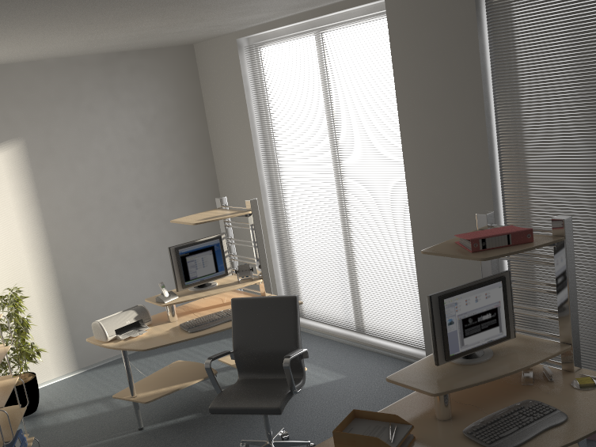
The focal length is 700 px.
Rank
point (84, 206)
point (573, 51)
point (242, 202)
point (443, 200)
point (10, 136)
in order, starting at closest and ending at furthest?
point (573, 51)
point (443, 200)
point (10, 136)
point (84, 206)
point (242, 202)

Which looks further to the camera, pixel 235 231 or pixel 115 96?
pixel 235 231

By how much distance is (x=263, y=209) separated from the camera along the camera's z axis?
7.15 metres

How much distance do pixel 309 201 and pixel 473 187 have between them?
7.05ft

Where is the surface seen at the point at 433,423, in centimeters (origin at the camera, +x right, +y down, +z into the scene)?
(66, 97, 338)

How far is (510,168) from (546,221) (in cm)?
44

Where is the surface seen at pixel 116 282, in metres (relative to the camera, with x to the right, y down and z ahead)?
(-1.83, 0.60, 7.05)

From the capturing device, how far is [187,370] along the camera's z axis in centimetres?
573

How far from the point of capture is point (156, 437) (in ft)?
17.2

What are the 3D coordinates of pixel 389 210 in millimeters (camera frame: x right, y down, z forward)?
(756, -104, 5853)

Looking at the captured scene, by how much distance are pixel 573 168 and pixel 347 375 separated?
8.25 ft

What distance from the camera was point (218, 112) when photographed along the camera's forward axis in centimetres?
738

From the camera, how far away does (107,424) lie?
5599 mm

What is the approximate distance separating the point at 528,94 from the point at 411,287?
193 centimetres

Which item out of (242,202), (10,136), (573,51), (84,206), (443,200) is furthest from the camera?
(242,202)

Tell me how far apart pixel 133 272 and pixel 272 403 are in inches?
130

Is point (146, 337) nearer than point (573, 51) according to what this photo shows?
No

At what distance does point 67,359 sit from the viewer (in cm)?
678

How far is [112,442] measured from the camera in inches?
208

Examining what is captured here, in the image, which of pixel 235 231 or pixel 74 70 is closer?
pixel 74 70

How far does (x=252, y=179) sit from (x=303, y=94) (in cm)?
121

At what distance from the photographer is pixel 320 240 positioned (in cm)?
664

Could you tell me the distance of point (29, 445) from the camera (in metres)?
5.14
